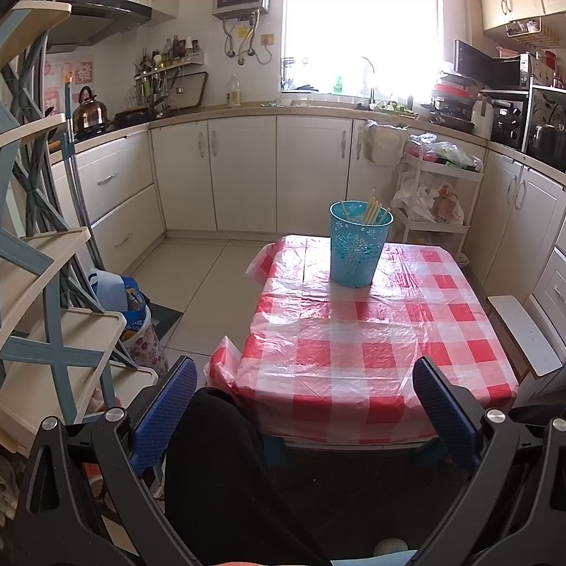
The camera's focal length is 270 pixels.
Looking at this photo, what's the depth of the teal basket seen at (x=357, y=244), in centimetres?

Around 51.1 cm.

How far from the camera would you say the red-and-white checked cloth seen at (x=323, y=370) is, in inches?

Around 16.0 in.

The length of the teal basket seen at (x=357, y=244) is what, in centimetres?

Around 19.7 cm.

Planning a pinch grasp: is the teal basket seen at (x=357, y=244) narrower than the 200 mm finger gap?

Yes.

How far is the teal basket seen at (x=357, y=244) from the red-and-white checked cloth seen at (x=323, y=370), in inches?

Around 9.8 in.

